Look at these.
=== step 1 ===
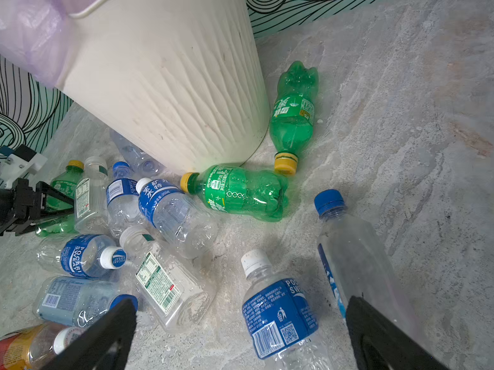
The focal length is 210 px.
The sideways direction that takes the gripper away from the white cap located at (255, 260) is left.
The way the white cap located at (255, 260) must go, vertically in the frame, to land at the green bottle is up.
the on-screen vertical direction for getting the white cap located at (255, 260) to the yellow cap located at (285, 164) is up
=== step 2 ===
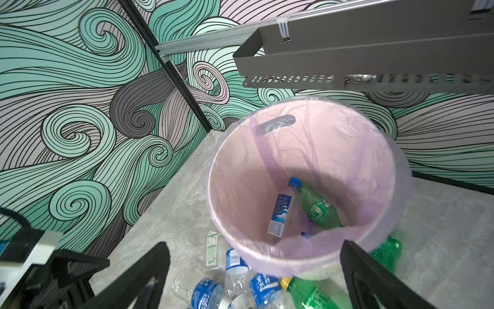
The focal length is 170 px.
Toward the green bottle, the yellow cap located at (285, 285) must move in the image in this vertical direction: up.
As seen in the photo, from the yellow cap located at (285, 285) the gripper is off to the left.
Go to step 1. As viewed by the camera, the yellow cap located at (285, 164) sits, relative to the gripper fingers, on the right.
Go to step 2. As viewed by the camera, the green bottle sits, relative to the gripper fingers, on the right.
